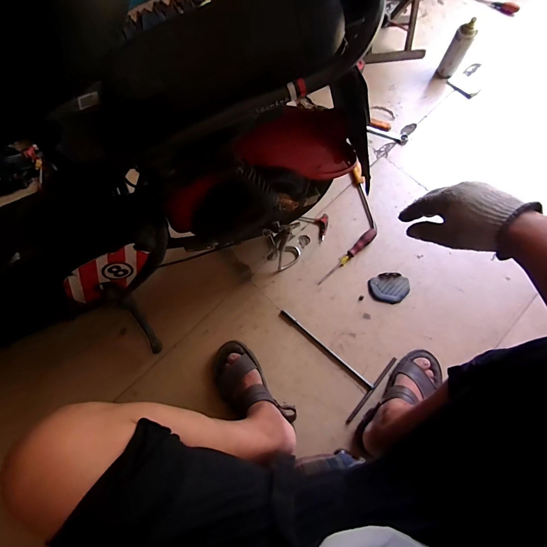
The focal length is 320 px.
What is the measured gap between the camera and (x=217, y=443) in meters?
0.519

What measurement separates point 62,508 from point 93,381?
19.85 inches

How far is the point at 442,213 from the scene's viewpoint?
43.0cm

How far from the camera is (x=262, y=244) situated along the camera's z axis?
935 millimetres

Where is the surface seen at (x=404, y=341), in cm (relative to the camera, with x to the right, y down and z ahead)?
(34.5, 17.9, 84.6)

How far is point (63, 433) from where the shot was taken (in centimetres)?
37.0

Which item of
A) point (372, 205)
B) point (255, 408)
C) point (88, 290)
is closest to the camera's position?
point (88, 290)

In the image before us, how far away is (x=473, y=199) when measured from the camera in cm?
40.2

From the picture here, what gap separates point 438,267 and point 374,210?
0.803 feet

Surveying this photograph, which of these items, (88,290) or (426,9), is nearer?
(88,290)

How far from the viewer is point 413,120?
1088 mm

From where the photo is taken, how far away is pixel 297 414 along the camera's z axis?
0.786 metres

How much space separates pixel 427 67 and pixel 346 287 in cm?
92.4

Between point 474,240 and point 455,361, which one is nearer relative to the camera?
point 474,240

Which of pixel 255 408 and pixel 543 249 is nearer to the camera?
pixel 543 249

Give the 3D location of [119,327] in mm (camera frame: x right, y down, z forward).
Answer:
(-405, 141, 845)

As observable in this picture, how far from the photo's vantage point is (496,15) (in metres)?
1.272

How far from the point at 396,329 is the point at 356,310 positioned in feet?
0.372

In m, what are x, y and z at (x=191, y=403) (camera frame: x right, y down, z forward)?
(-0.212, 0.336, 0.831)

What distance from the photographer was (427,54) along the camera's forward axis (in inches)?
47.85

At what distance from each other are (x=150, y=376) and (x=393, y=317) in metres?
0.652

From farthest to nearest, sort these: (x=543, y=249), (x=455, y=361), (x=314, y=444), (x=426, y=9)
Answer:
(x=426, y=9) → (x=455, y=361) → (x=314, y=444) → (x=543, y=249)

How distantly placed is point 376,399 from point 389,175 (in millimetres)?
666
